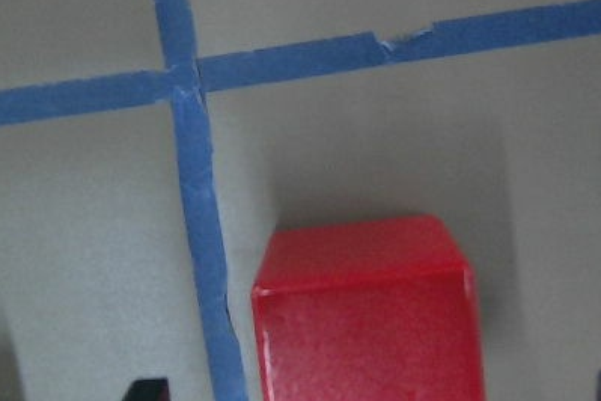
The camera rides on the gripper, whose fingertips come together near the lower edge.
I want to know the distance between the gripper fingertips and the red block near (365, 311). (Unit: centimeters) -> 2.2 cm
